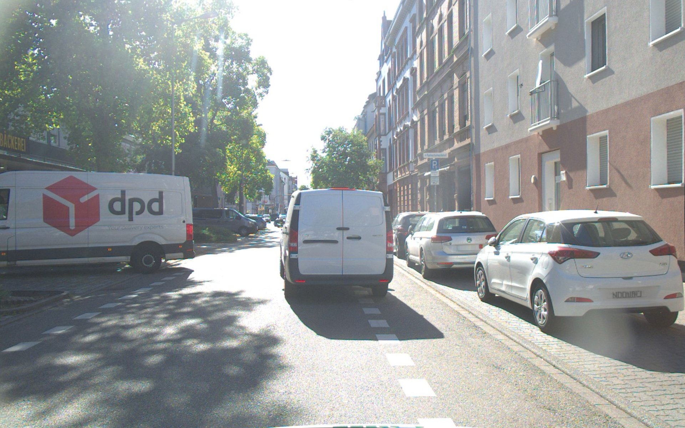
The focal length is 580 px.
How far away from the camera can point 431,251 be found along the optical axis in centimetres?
1293

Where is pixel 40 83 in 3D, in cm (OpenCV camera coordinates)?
(-999, -392, 1868)

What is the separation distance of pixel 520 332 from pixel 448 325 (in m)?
0.98

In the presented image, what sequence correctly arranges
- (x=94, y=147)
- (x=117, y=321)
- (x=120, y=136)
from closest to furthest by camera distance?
(x=117, y=321) < (x=94, y=147) < (x=120, y=136)

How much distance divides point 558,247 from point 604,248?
0.52 m

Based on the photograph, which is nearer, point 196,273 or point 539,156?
point 196,273

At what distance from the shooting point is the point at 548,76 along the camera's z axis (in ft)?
58.9

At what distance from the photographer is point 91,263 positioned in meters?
14.6

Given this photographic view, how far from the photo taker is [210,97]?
44869 millimetres

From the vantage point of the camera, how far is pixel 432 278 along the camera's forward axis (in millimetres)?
13339

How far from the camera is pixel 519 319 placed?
27.2ft

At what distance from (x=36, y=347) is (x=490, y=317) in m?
5.96

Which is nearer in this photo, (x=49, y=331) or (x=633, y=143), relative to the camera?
(x=49, y=331)

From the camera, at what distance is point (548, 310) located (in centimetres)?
729

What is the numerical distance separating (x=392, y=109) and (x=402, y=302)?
4297 cm

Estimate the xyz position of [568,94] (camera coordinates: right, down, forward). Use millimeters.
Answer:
(6166, -3101, 16146)

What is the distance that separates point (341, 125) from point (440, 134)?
14.8 meters

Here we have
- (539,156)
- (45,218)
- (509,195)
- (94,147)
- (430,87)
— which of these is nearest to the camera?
(45,218)

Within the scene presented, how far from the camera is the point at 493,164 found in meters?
23.6

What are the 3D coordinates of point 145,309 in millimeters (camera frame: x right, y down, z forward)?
(-3225, 1494, 9163)

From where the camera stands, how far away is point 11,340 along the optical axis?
7.29m

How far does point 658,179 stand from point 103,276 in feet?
42.8

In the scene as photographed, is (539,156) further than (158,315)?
Yes
